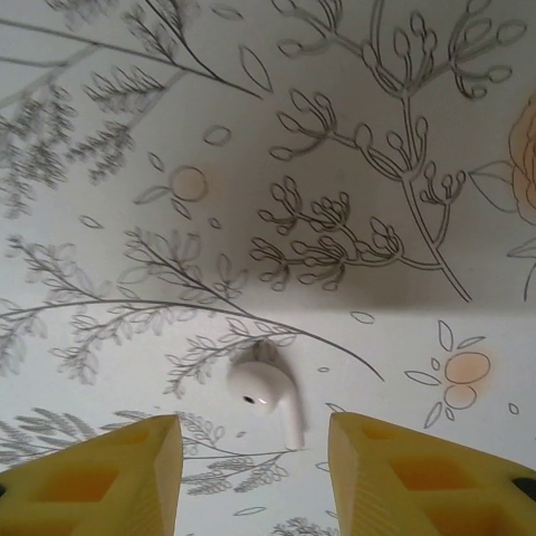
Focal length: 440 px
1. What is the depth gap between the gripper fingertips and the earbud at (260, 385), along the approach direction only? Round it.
~3 cm.
